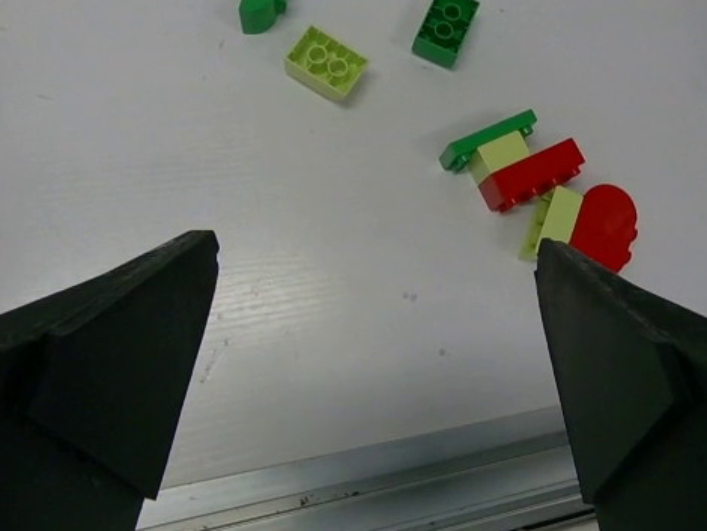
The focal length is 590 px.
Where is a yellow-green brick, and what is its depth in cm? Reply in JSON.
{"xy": [327, 63], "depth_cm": 39.2}
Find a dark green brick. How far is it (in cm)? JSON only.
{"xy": [446, 26], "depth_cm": 40.8}
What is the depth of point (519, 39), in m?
0.437
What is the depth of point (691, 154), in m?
0.433
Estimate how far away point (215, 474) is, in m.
0.335
